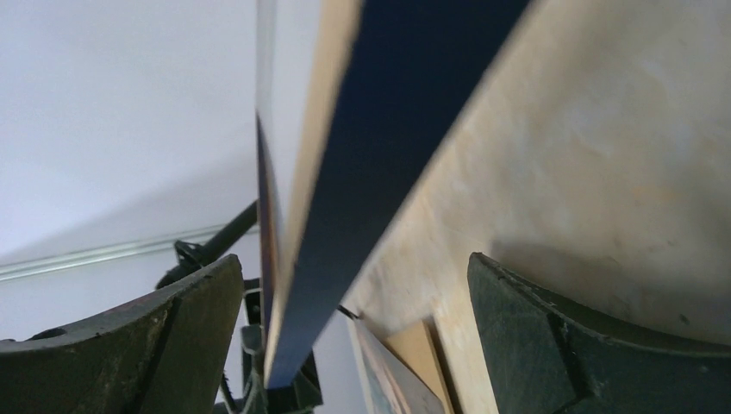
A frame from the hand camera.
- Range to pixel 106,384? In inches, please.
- 2.7 inches or so.
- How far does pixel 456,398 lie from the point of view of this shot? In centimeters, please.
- Close to 21.8 centimeters.
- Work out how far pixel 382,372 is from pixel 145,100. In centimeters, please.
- The distance is about 49.4 centimeters.
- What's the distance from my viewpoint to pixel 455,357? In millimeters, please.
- I'd say 209 millimeters.
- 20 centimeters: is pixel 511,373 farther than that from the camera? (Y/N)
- N.
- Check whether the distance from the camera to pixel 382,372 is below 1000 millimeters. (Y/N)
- Y.
